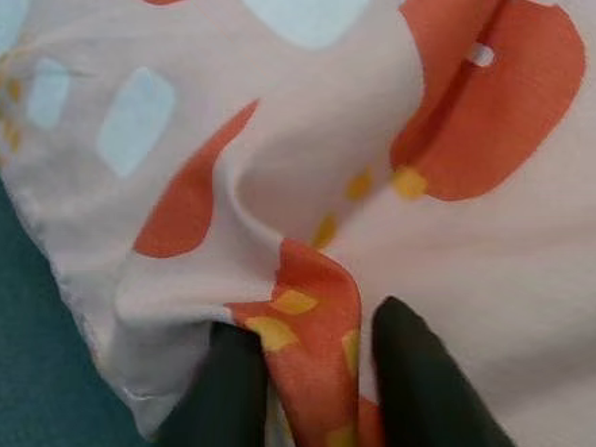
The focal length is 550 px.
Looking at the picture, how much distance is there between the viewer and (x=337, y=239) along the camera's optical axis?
0.122 m

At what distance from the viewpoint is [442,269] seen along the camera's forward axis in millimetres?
113

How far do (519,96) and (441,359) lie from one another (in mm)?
69

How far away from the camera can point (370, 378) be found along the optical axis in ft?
0.293

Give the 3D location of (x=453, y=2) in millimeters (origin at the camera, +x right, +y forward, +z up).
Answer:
(33, 119, 47)

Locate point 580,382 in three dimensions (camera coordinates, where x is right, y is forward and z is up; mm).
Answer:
(51, 99, -29)

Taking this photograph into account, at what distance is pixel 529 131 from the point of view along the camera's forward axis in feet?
0.388

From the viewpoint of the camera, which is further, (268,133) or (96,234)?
(96,234)

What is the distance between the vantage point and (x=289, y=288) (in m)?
0.102

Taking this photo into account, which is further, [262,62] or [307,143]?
[262,62]

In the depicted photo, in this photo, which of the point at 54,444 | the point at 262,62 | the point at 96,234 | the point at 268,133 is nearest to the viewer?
the point at 268,133

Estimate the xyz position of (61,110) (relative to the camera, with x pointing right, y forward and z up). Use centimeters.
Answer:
(-8.0, 18.4, 3.8)

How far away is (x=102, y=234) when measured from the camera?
6.48 inches

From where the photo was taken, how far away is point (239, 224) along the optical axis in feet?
0.335

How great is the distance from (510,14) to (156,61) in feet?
0.307

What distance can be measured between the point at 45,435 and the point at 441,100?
20.5cm

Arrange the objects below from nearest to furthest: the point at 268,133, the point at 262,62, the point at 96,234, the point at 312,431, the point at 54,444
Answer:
the point at 312,431 < the point at 268,133 < the point at 262,62 < the point at 96,234 < the point at 54,444

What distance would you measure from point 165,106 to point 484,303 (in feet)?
0.319

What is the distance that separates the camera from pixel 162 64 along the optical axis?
15.5 centimetres

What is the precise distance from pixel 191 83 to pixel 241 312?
0.078 m

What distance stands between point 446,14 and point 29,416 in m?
0.221

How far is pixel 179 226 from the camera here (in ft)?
0.366
